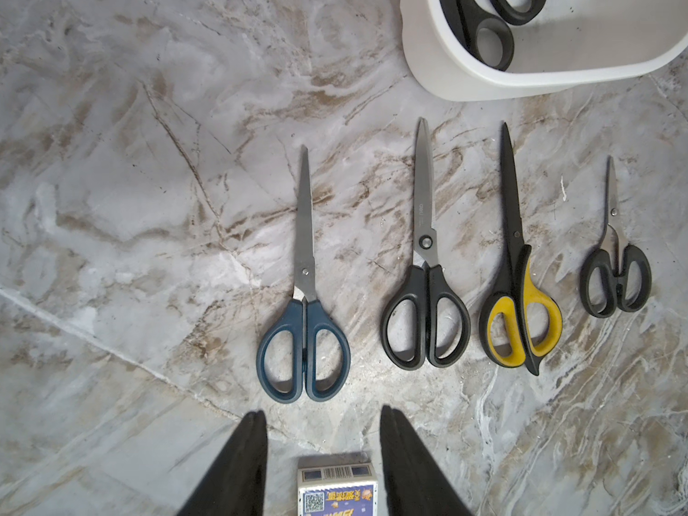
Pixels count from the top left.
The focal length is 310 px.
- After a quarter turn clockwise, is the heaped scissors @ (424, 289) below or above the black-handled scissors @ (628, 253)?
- Above
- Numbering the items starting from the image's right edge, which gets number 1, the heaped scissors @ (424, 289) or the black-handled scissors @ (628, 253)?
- The black-handled scissors
